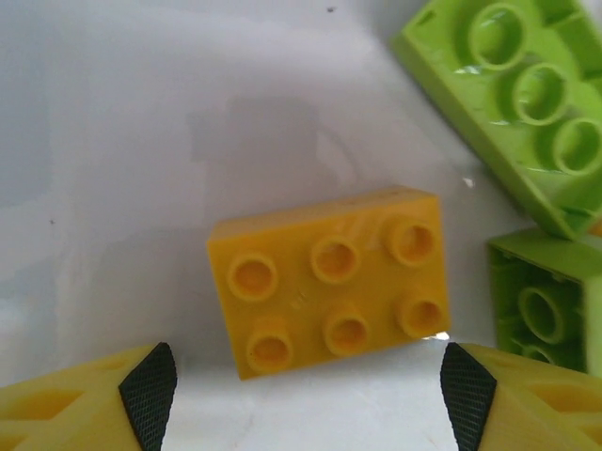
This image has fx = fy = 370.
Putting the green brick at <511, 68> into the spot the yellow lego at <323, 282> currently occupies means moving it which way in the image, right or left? left
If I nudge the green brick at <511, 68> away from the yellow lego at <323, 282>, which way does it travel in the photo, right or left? right
